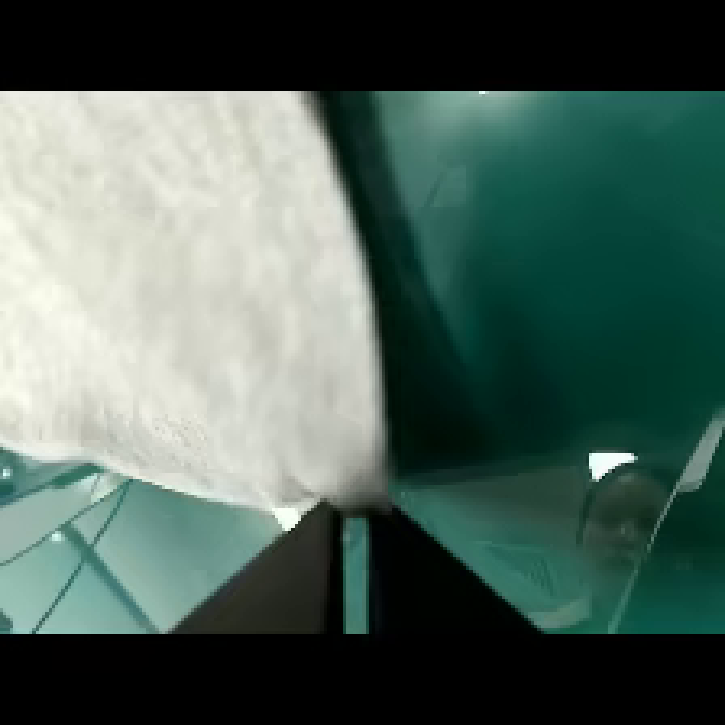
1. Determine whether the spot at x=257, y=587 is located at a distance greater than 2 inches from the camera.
Yep.
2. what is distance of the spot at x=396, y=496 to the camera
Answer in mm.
168 millimeters.
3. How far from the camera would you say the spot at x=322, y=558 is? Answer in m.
0.130 meters.
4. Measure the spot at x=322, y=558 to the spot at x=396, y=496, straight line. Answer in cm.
4.2 centimeters.
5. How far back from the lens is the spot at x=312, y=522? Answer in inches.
5.8 inches.
